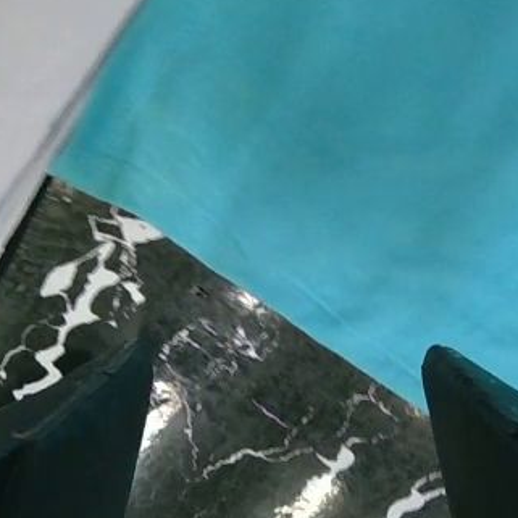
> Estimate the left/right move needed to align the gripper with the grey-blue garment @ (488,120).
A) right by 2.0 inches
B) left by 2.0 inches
A)
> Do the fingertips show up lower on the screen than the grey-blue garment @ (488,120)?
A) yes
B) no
A)
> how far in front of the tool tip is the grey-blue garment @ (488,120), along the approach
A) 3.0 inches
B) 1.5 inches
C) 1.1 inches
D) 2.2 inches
D)
